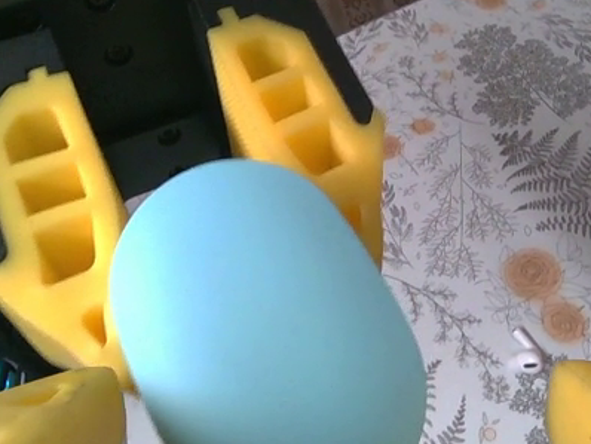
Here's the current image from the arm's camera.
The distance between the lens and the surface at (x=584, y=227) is 0.419 m.
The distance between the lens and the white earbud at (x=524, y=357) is 0.374 m.
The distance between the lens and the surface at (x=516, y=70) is 0.526 m.
